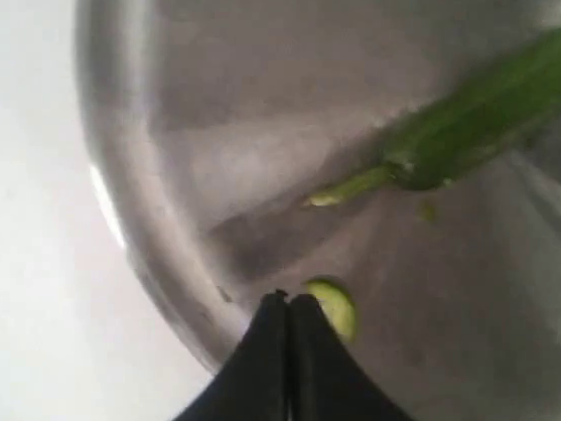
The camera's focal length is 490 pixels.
Point (355, 128) has a depth from the camera of 7.1 inches.
The plate at (264, 101) has a depth from the camera of 6.9 inches.
Point (468, 142) has a depth from the camera of 6.5 inches.
Point (325, 147) has a depth from the camera of 7.0 inches.
The slice at (335, 307) has a depth from the camera of 6.9 inches.
Point (141, 349) has a depth from the camera of 6.6 inches.
The camera sees the pepper at (484, 115) at a depth of 6.6 inches.
Point (527, 34) sits 7.5 inches from the camera.
